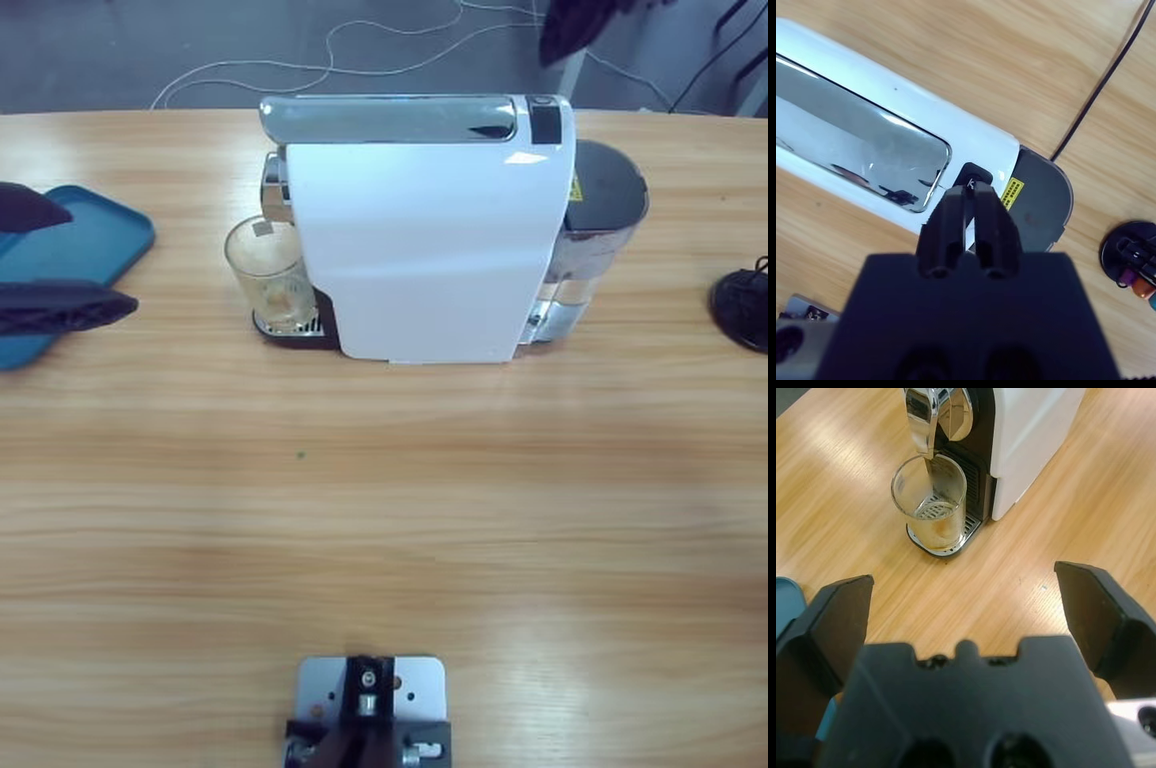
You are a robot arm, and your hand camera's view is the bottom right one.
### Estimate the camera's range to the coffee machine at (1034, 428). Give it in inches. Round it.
The depth is 9 inches.

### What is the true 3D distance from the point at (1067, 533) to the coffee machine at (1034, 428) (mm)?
Somewhere around 151 millimetres.

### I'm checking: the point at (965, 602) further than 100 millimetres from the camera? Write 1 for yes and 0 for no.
1

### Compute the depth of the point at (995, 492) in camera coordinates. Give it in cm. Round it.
Roughly 27 centimetres.

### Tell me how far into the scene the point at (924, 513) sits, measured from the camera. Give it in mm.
That's 312 millimetres.

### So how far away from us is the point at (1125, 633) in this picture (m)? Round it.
I'd say 0.08 metres.

